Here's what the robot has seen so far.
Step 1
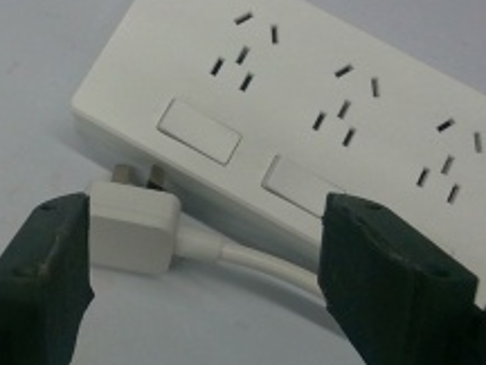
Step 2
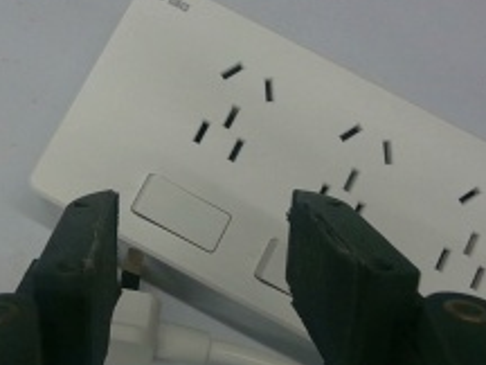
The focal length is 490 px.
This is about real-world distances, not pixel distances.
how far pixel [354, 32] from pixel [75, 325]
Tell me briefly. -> approx 17.1 cm
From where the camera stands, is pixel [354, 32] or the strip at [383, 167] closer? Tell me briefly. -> Should be the strip at [383, 167].
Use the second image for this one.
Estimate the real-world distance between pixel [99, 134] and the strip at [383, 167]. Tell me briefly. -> About 9.3 cm, straight-line.
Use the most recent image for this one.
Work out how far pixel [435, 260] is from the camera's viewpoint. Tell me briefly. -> Roughly 16.8 cm from the viewpoint.
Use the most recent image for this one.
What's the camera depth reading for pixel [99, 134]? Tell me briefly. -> It's 15.4 cm away.
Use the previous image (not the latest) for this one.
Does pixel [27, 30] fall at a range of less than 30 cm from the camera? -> yes
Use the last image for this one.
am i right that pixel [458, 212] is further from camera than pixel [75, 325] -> yes
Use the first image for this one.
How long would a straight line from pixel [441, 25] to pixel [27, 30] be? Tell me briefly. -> Looks like 18.6 cm.
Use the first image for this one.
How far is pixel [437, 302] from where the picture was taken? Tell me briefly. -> The depth is 7.6 cm.
